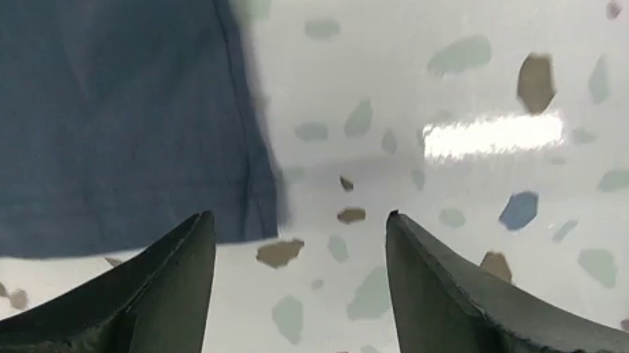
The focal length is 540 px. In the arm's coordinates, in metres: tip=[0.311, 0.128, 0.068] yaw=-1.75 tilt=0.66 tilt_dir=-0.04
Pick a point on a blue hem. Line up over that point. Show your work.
Blue hem: at (124, 222)
Spot straight below the gripper: (314, 182)
Gap right in the picture ≈ -0.074 m
Gap up in the picture ≈ -0.018 m
Picture right, in the arm's axes = (cos(yaw), sin(yaw)) = (cos(-1.75), sin(-1.75)) = (-0.178, -0.984)
Picture up, in the arm's axes = (-sin(yaw), cos(yaw)) = (0.984, -0.178)
Move = gap right × picture right + gap up × picture up = -0.074 × (-0.178, -0.984) + (-0.018) × (0.984, -0.178) = (-0.005, 0.076) m
New position = tip + move = (0.311, 0.128) + (-0.005, 0.076) = (0.306, 0.204) m
Distance to move = √((-0.005)² + 0.076²) = 0.076 m
Lined up before moving (within 0.02 m)? 0.076 ≥ 0.02, so no
